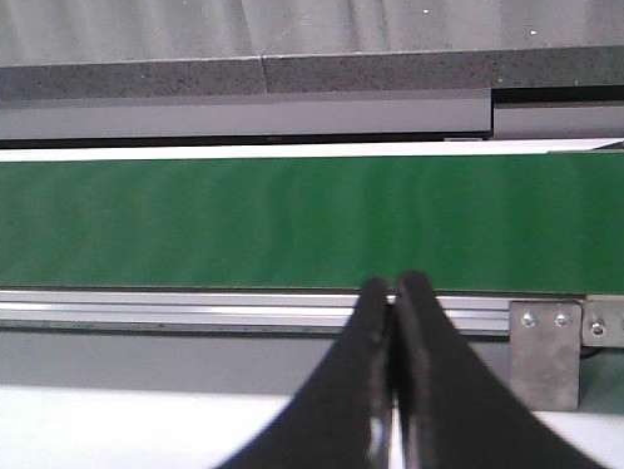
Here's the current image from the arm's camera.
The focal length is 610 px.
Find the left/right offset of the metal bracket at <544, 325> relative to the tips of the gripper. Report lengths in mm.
70 mm to the right

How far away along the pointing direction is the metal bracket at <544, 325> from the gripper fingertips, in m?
approximately 0.142 m

